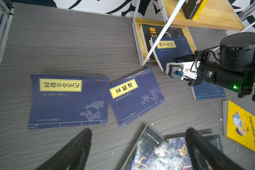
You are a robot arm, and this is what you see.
<question>Is the navy paperback at pixel [67, 100] inside 0.21 m of the manipulator's finger tips? Write 1 for yes and 0 for no.</question>
<answer>0</answer>
